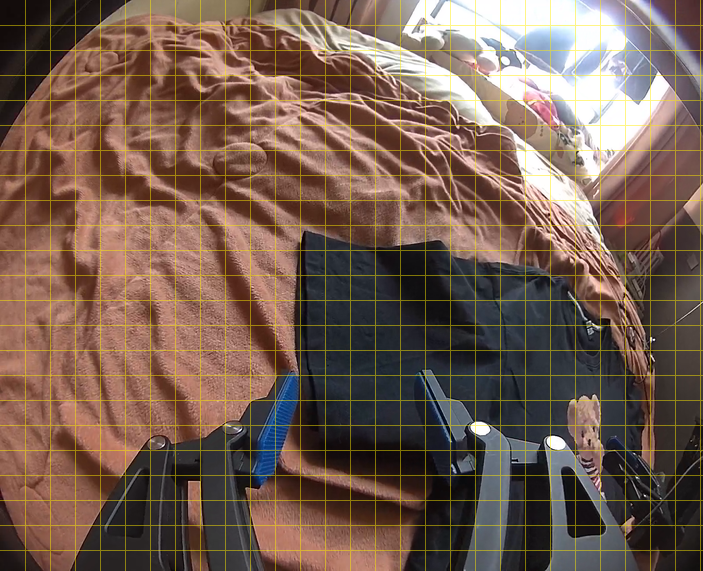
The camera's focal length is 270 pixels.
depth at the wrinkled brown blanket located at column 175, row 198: 19.4 centimeters
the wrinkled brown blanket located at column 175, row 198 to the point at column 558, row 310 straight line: 46.7 centimeters
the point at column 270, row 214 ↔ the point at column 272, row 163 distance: 6.4 centimeters
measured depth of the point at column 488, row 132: 43.5 centimeters
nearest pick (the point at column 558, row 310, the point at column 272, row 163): the point at column 272, row 163
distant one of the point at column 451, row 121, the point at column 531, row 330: the point at column 451, row 121
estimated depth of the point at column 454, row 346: 20.9 centimeters
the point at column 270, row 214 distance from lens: 21.9 centimeters
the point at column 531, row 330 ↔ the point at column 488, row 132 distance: 44.4 centimeters
